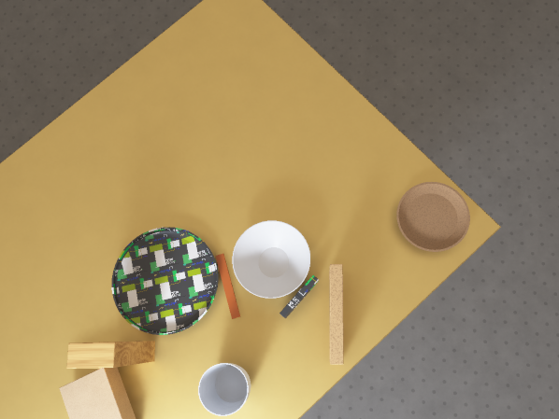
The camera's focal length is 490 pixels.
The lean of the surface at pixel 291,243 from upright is 45 degrees.
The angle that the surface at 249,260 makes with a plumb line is 46 degrees.
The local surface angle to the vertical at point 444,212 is 90 degrees.
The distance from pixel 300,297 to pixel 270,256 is 4in.
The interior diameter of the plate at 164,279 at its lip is 8in.
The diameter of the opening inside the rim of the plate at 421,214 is 5in.
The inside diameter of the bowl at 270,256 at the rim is 5in.
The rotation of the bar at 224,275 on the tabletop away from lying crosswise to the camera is 74 degrees.
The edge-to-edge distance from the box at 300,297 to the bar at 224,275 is 3in.
